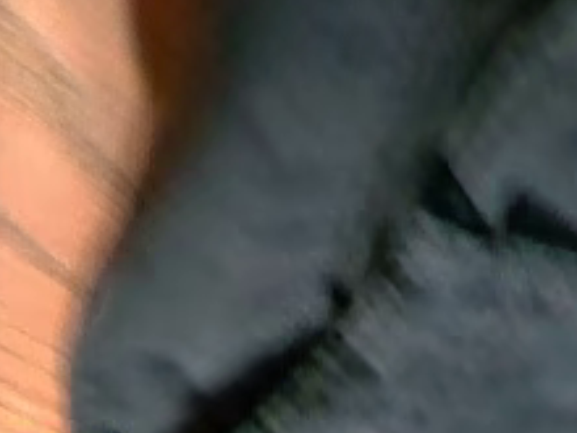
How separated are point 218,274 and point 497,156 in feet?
0.150

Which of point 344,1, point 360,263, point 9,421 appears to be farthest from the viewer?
point 9,421

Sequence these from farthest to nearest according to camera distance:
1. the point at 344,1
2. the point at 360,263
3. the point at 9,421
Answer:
the point at 9,421 > the point at 360,263 > the point at 344,1

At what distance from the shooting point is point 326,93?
114 millimetres

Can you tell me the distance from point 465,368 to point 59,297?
0.222 ft

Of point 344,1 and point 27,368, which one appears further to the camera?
point 27,368

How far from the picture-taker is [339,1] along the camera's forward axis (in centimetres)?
10.5

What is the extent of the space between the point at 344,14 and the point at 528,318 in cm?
6.2

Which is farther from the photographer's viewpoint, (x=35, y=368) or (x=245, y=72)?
(x=35, y=368)

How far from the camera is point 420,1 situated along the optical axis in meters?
0.107

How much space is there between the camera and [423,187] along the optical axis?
125 millimetres

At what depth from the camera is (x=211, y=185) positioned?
12.2 cm

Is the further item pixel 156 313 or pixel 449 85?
pixel 156 313

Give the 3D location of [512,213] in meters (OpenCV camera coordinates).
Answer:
(0.034, 0.000, 0.127)

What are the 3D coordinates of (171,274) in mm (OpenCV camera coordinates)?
(-18, 9, 132)

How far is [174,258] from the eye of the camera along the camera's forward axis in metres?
0.130

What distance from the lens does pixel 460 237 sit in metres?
0.128

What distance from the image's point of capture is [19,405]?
0.505 feet

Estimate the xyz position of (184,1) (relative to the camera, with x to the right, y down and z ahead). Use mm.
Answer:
(-12, -26, 103)

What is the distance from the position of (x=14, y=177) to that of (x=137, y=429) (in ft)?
0.181

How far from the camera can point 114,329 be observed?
0.140 meters

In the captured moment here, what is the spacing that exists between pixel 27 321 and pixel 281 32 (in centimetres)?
6.5

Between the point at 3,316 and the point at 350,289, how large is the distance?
0.180ft
